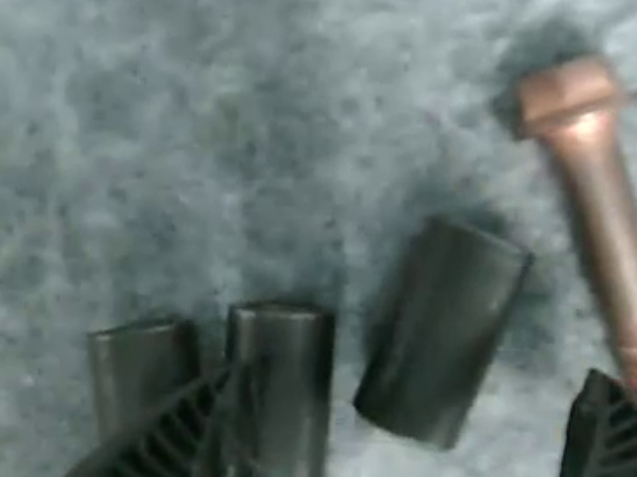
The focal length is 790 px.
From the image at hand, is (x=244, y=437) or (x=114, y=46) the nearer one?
(x=244, y=437)

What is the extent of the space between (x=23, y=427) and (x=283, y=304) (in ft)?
0.175

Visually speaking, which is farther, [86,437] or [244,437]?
[86,437]

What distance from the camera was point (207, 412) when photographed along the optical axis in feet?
0.364

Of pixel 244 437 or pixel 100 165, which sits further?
pixel 100 165

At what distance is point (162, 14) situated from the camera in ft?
0.455

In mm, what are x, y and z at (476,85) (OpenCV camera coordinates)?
(26, -26, 133)

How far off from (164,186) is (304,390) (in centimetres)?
4.5

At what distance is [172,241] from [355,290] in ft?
0.109

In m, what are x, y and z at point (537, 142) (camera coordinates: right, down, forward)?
(0.036, -0.016, 0.131)

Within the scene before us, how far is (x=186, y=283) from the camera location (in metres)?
0.139

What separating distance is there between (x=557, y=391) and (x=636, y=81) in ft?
0.173

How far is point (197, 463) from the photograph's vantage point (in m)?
0.101

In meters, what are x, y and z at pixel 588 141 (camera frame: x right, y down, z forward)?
(0.041, -0.015, 0.121)

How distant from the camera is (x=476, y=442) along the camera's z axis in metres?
0.134

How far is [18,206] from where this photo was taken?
14.2 cm

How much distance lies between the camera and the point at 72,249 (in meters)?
0.141

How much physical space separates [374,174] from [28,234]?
6.3 centimetres

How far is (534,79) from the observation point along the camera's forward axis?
0.122 metres

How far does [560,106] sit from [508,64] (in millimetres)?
17

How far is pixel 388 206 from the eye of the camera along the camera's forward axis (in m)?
0.135
